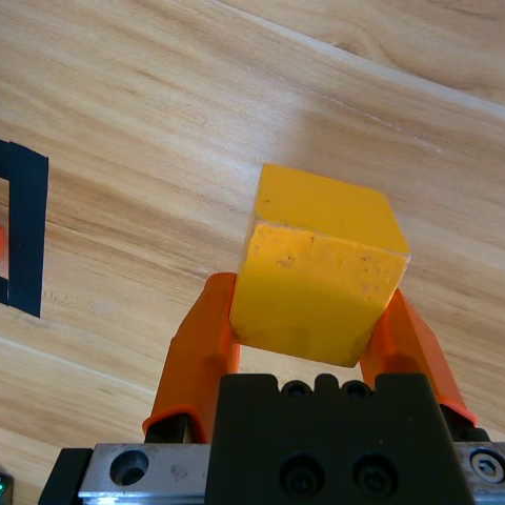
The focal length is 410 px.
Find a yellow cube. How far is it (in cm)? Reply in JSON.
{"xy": [317, 264], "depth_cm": 10.7}
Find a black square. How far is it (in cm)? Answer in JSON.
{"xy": [26, 225], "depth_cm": 21.6}
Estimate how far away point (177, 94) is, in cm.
17.4
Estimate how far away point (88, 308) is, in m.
0.24
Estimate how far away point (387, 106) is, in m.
0.17
